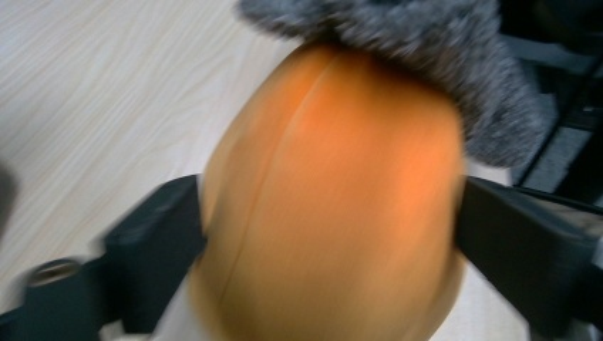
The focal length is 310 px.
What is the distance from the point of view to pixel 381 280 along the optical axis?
7.9 centimetres

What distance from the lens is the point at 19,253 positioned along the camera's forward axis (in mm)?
188

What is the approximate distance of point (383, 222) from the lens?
80mm

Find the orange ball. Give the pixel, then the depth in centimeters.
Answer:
[327,206], 7.9 centimeters

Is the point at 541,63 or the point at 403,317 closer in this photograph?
the point at 403,317

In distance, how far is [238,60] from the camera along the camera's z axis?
11.31 inches

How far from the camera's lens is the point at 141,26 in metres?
0.323

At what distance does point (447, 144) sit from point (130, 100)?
25.9cm

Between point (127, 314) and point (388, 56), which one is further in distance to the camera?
point (388, 56)

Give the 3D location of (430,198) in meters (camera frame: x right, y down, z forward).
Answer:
(0.036, 0.008, 0.086)

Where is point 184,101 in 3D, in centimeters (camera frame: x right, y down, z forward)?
(-9.9, -5.8, 25.9)

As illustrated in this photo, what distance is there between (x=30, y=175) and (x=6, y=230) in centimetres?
4.3

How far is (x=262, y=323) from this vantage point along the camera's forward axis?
0.266ft

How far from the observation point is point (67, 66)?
0.289 meters

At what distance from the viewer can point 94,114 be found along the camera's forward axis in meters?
0.253

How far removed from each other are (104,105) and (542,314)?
303 mm

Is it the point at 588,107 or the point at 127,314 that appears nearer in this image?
the point at 127,314

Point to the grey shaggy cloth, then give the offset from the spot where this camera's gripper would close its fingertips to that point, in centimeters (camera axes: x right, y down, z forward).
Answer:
(427, 49), offset (3.1, -4.6, -1.5)

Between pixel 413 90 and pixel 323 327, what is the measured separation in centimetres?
7.1
